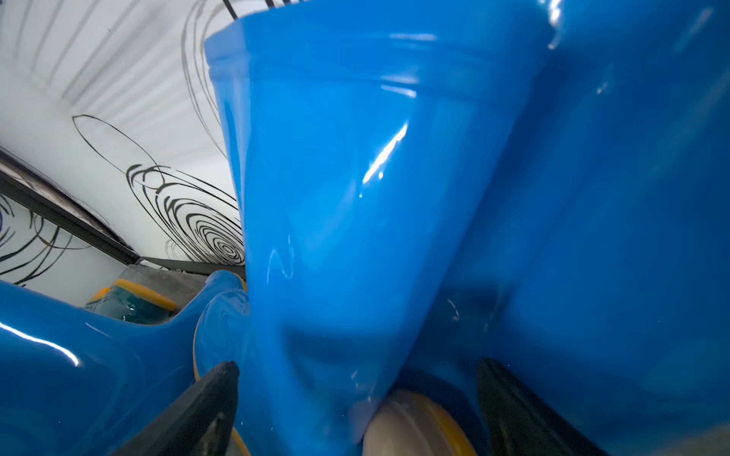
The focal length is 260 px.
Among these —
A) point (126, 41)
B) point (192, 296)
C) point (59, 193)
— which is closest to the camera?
point (126, 41)

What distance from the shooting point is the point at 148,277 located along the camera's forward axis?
1.785ft

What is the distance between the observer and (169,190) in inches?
14.80

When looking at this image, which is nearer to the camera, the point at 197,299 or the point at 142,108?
the point at 142,108

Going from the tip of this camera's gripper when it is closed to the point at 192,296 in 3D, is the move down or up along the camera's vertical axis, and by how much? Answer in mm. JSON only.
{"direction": "down", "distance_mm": 61}

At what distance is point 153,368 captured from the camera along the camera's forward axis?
9.99 inches

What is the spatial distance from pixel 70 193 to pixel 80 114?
40.9 cm

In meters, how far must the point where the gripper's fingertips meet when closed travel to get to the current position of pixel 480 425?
0.07

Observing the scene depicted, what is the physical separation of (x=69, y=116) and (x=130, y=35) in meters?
0.22

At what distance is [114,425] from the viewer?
8.81 inches

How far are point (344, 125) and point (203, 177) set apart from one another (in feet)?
1.04

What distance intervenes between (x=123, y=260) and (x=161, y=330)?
1.840 feet

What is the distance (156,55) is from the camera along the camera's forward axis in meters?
0.20

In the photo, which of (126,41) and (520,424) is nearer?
(520,424)

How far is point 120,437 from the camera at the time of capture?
0.22 metres

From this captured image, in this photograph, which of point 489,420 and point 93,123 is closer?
point 489,420

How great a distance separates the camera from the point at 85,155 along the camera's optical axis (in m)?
0.39

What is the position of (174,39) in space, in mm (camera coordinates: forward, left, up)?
(184, 132, 126)

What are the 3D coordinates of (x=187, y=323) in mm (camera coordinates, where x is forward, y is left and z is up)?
(291, 194, -103)

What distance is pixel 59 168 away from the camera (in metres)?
0.47

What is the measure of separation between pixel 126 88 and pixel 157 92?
0.04 m

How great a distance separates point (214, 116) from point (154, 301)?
11.66 inches

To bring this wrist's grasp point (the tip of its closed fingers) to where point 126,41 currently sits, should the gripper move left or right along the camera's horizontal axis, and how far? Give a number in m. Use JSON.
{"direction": "left", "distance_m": 0.182}

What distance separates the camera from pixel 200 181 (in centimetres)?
32.6

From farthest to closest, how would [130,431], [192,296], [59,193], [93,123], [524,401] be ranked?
1. [59,193]
2. [192,296]
3. [93,123]
4. [130,431]
5. [524,401]

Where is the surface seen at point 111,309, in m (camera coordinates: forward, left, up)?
(0.371, 0.359, -0.112)

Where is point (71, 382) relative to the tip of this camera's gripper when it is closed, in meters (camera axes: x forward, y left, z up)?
(0.126, 0.250, -0.076)
